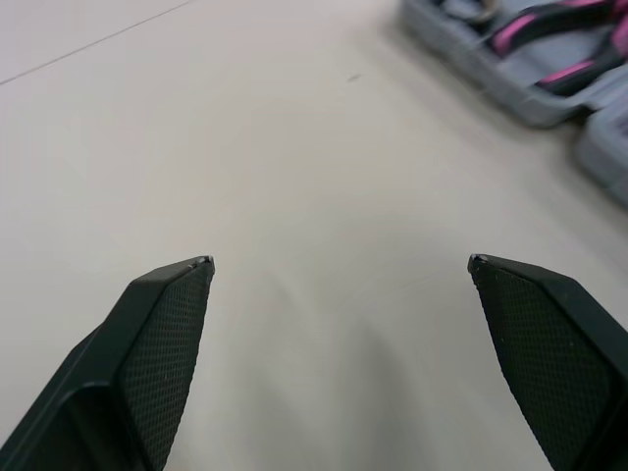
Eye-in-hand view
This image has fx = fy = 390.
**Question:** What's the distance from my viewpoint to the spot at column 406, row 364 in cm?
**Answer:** 12.6 centimetres

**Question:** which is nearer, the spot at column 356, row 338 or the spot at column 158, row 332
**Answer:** the spot at column 158, row 332

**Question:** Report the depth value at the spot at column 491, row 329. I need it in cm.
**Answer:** 9.1 centimetres

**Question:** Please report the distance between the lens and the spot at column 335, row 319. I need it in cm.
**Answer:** 13.9 centimetres

